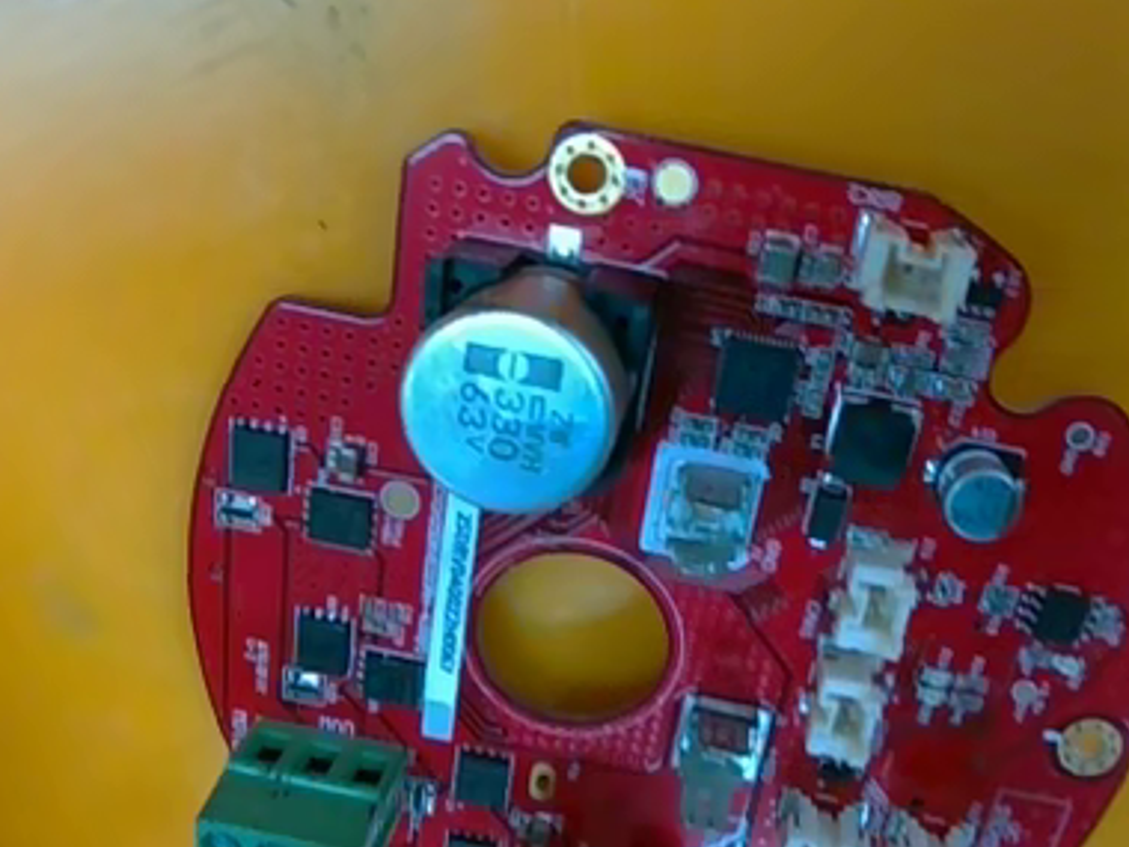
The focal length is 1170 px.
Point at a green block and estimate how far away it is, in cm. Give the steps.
Position in the image: (292, 806)
Opposite edges: (215, 791), (393, 826)
Size in the image = √((393 - 215)² + (826 - 791)²) = 181 px
Actual size ≈ 1.7 cm
Depth = focal length × actual size / size in the image = 1170 × 1.7 / 181 = 11.0 cm
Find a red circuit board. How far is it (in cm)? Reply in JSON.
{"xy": [973, 708], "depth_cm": 10.8}
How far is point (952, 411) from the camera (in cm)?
9.7
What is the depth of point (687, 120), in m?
0.10
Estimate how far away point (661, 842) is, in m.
0.12
